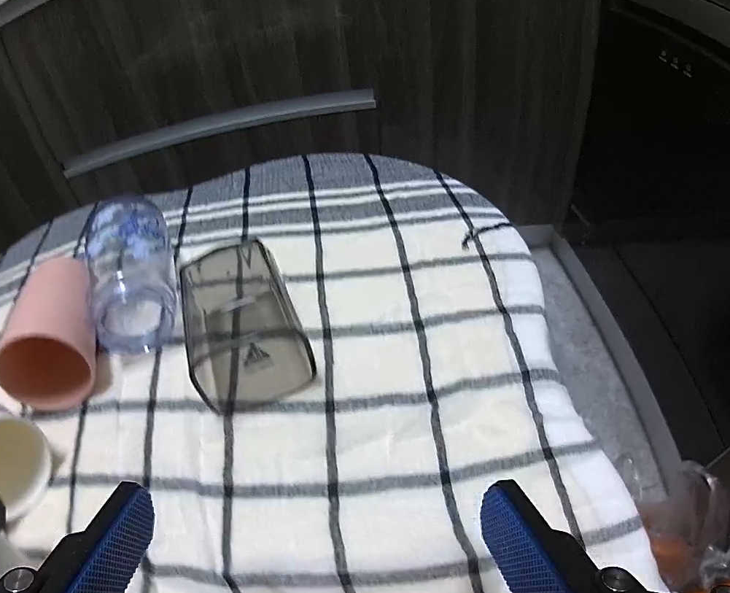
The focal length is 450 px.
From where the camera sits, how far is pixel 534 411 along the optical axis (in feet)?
0.805

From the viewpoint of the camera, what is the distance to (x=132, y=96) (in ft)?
2.121

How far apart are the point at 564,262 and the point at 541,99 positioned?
0.389 m

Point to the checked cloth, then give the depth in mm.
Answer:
[383, 483], 222 mm

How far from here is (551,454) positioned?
0.225 metres

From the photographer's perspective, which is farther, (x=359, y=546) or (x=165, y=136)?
(x=165, y=136)

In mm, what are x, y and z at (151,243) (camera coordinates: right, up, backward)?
(-149, 41, -291)

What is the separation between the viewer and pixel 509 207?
37.46 inches

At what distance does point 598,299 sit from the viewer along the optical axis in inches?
33.33

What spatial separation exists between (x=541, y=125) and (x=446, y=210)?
0.581 m

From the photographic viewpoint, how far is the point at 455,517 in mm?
206

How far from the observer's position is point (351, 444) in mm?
240

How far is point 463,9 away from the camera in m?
0.632

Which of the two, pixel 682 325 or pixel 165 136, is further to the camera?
pixel 165 136

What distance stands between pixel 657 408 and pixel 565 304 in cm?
34.1

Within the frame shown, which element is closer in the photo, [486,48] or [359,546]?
[359,546]

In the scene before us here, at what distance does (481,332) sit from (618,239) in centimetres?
62.3

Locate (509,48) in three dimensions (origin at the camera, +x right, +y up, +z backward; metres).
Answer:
(0.264, 0.448, -0.687)
